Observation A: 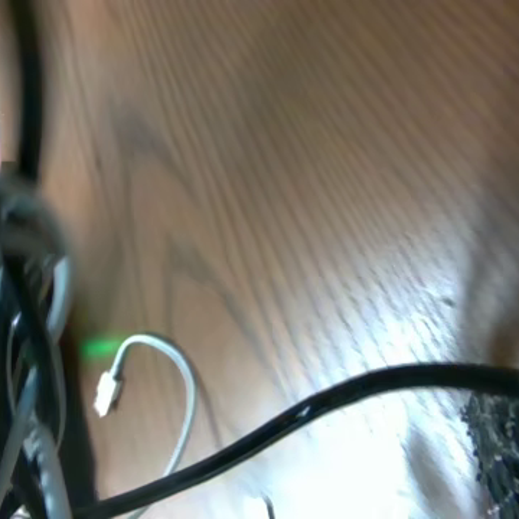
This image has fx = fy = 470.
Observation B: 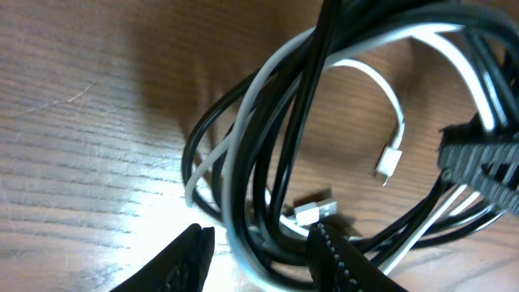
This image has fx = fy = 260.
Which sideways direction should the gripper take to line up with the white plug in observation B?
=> Right
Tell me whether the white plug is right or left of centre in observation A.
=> Left
